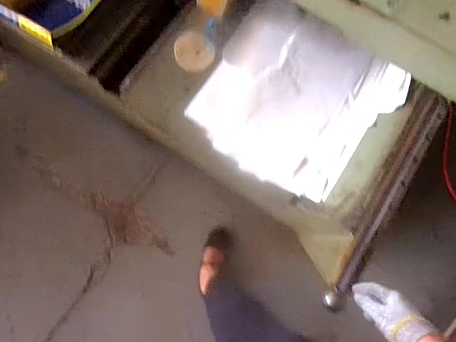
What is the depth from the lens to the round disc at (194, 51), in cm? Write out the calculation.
Edges: (194, 29), (194, 72)
Physical span across the view ≈ 11.8 cm
Span in the image = 72 − 29 = 43 px
Focal length ≈ 320 px
Distance = focal length × physical span ÷ span in the image = 320 × 11.8 ÷ 43 = 87.8 cm
